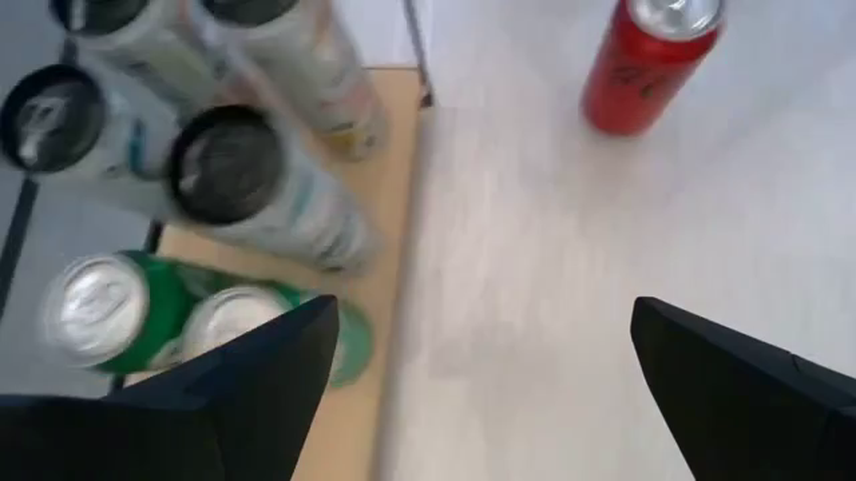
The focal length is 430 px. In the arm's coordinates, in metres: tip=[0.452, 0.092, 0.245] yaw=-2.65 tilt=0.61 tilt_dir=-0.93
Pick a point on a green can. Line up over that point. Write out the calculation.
Green can: at (123, 298)
Going straight down, the gripper lands at: (478, 345)
Offset right in the image: about -0.164 m
Offset up in the image: about 0.016 m
Image right, in the arm's axes = (cos(yaw), sin(yaw)) = (cos(-2.65), sin(-2.65)) = (-0.882, -0.472)
Image up, in the arm's axes = (-sin(yaw), cos(yaw)) = (0.472, -0.882)
Move = offset right * image right + offset up * image up = -0.164 * (-0.882, -0.472) + 0.016 * (0.472, -0.882) = (0.152, 0.063) m
Goal = tip + move = (0.452, 0.092) + (0.152, 0.063) = (0.604, 0.155) m
Length of the move = sqrt(0.152^2 + 0.063^2) = 0.165 m
Lined up already (within 0.02 m)? 0.165 >= 0.02, so no
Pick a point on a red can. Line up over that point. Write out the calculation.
Red can: at (661, 38)
Going straight down, the gripper lands at: (478, 345)
Offset right in the image: about 0.112 m
Offset up in the image: about 0.174 m
Image right, in the arm's axes = (cos(yaw), sin(yaw)) = (cos(-2.65), sin(-2.65)) = (-0.882, -0.472)
Image up, in the arm's axes = (-sin(yaw), cos(yaw)) = (0.472, -0.882)
Move = offset right * image right + offset up * image up = 0.112 * (-0.882, -0.472) + 0.174 * (0.472, -0.882) = (-0.017, -0.206) m
Goal = tip + move = (0.452, 0.092) + (-0.017, -0.206) = (0.435, -0.114) m
Length of the move = sqrt((-0.017)^2 + (-0.206)^2) = 0.207 m
Lined up already (within 0.02 m)? 0.207 >= 0.02, so no
